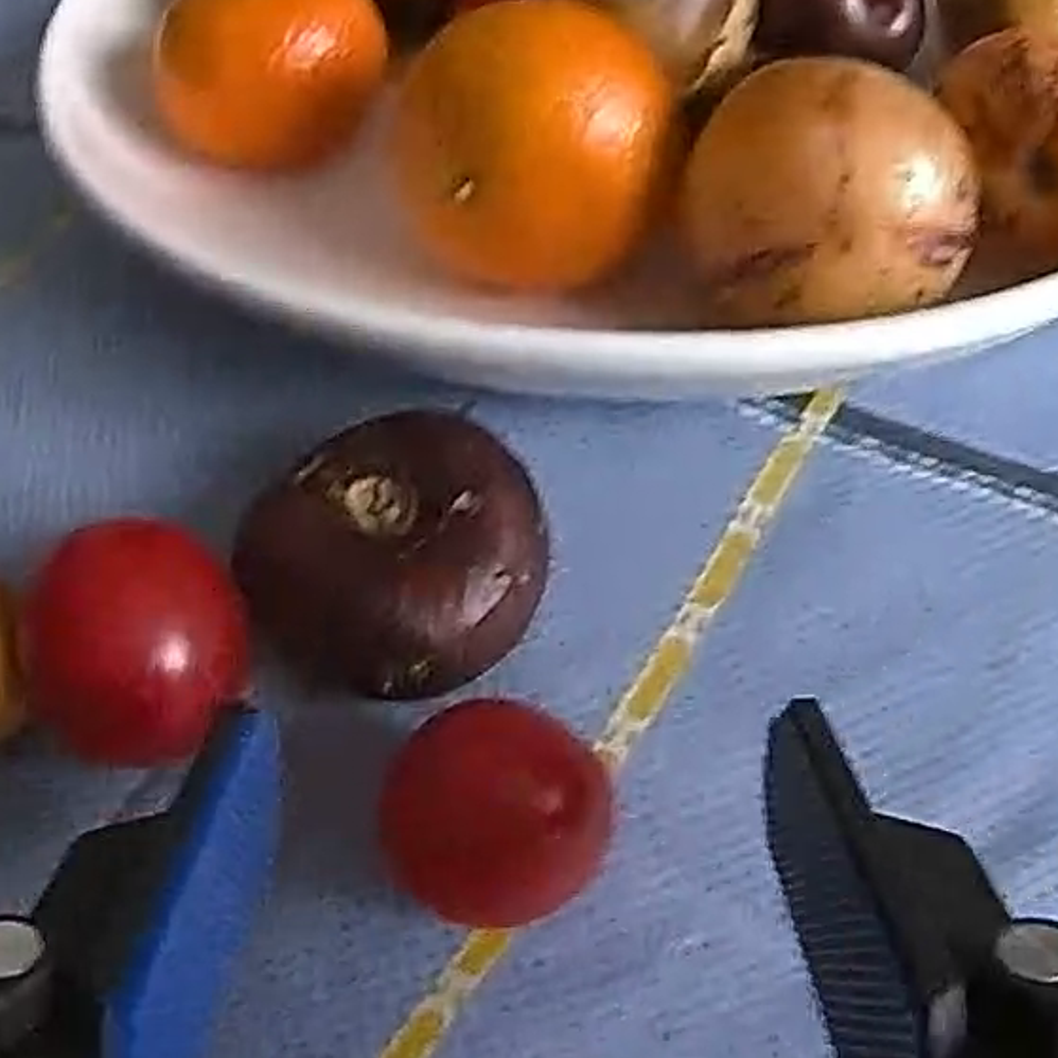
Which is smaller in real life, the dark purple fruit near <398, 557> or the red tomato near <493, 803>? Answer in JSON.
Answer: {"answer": "red tomato"}
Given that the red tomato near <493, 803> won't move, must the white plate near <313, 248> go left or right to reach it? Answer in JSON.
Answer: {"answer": "right"}
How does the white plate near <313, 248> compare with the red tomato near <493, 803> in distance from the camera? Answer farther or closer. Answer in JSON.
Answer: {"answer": "farther"}
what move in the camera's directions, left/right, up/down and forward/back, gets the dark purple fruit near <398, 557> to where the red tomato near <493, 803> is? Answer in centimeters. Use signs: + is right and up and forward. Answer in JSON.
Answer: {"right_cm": 1.3, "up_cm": -2.5, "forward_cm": -2.4}
